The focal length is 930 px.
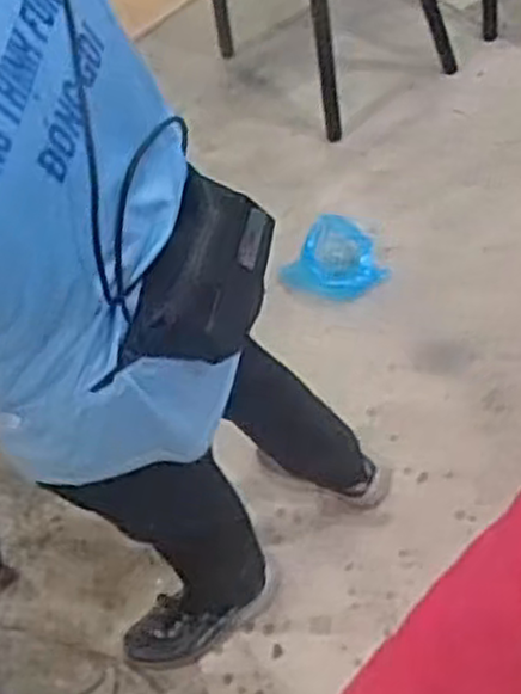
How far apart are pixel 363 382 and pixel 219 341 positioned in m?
0.943

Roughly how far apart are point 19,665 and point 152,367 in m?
0.996

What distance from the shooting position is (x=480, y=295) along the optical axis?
1.875m

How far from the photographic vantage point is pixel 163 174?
81.7 centimetres

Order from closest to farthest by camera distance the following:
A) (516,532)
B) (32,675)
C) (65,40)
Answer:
(516,532) → (65,40) → (32,675)

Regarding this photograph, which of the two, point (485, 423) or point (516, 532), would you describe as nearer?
point (516, 532)

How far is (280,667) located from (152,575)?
276 millimetres

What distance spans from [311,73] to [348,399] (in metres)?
1.071

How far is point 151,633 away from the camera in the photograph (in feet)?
5.300

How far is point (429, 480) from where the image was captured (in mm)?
1700

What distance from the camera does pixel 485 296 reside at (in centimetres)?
187.1

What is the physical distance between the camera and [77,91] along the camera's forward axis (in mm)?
696

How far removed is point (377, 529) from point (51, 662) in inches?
23.22

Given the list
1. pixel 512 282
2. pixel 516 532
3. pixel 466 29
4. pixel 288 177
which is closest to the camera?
pixel 516 532

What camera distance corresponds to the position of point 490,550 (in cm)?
25.7

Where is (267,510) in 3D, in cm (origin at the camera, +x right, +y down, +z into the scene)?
(1.6, 29.7, 174.4)

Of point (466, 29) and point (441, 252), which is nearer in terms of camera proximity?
point (441, 252)

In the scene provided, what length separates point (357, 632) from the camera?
5.188 ft

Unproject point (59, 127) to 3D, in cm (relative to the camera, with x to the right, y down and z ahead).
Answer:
(-14.6, -16.2, 67.9)

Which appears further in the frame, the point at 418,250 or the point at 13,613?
the point at 418,250

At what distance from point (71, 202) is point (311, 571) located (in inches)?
43.28

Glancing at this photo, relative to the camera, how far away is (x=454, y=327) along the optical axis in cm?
185.7

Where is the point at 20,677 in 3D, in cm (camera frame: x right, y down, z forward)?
(-39.6, 54.9, 165.1)
